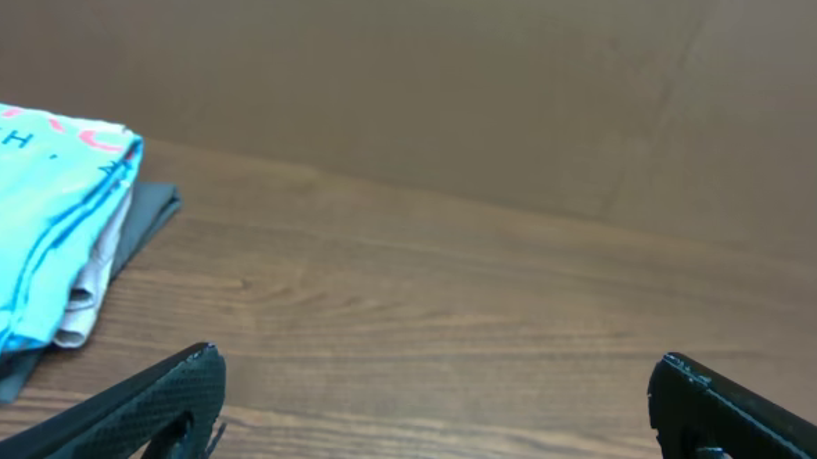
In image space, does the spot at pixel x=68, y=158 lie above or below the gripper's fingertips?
above
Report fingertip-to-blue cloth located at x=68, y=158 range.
0.357 m
